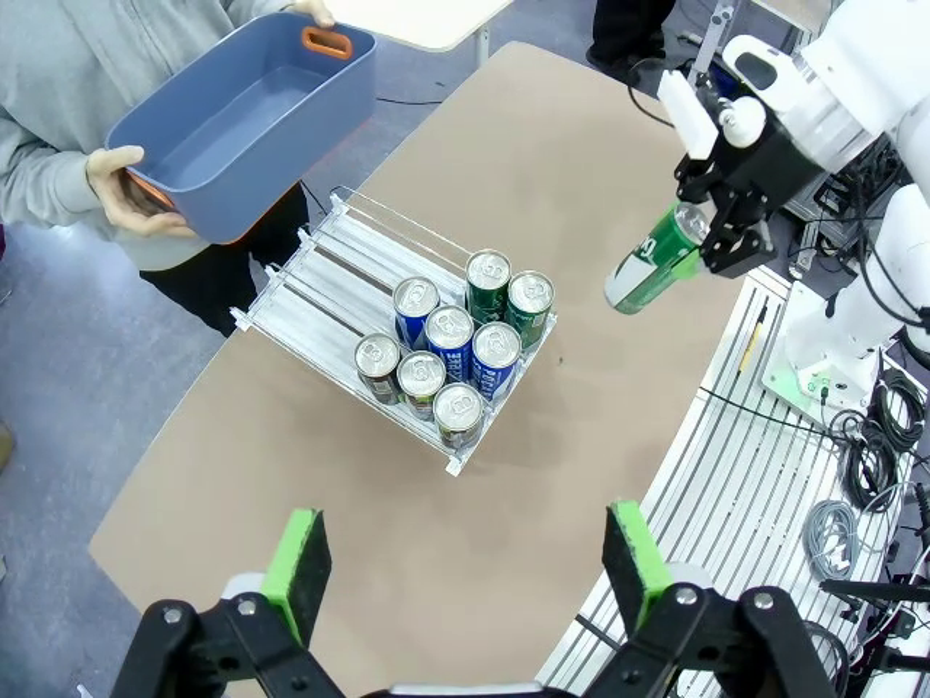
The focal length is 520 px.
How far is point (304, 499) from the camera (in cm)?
62.3
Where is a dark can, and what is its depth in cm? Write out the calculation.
Pixel: (375, 352)
Edge pixels: (356, 368), (395, 368)
Span in pixels = 395 - 356 = 39 px
Real span ~ 4.3 cm
Depth = focal length * real span / span in pixels = 520 * 4.3 / 39 = 57.3 cm
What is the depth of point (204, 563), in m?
0.59
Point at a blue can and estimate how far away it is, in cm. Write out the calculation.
Pixel: (496, 345)
Edge pixels: (473, 360), (515, 362)
Span in pixels = sqrt((515 - 473)**2 + (362 - 360)**2) = 42 px
Real span ~ 4.4 cm
Depth = focal length * real span / span in pixels = 520 * 4.4 / 42 = 54.5 cm
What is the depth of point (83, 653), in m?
1.22
